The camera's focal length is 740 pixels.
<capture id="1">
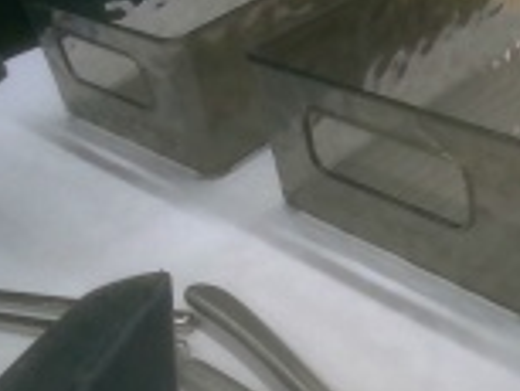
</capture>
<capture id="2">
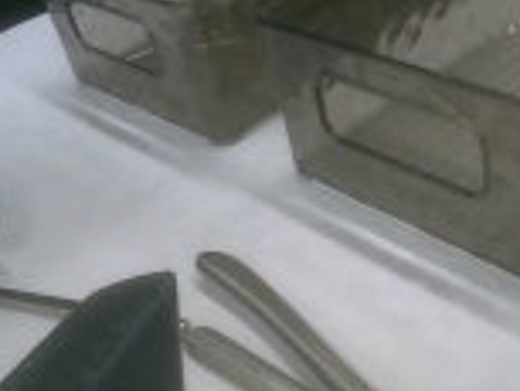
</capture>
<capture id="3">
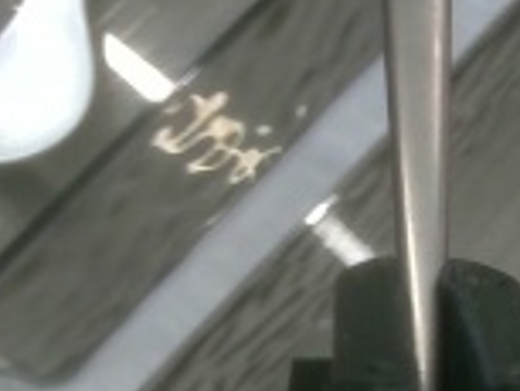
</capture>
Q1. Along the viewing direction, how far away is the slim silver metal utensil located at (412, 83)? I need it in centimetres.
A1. 9.0 cm.

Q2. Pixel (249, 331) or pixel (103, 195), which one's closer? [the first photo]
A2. Pixel (249, 331).

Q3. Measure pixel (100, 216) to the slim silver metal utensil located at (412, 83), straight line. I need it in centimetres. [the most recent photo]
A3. 10.7 cm.

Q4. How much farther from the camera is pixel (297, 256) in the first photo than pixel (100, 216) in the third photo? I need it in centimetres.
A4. 14.5 cm.

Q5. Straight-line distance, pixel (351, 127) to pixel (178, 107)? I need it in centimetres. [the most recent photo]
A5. 8.5 cm.

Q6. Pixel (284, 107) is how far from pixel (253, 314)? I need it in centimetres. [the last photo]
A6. 7.7 cm.

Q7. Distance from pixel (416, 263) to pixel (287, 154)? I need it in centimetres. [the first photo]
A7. 7.8 cm.

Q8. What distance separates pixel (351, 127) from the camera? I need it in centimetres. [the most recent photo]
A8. 24.5 cm.

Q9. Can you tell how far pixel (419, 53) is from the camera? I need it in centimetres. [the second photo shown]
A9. 38.8 cm.

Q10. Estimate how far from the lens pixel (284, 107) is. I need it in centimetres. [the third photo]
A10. 22.0 cm.

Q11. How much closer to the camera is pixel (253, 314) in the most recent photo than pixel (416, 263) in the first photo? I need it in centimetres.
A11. 13.5 cm.

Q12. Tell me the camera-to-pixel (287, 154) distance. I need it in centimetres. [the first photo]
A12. 33.4 cm.

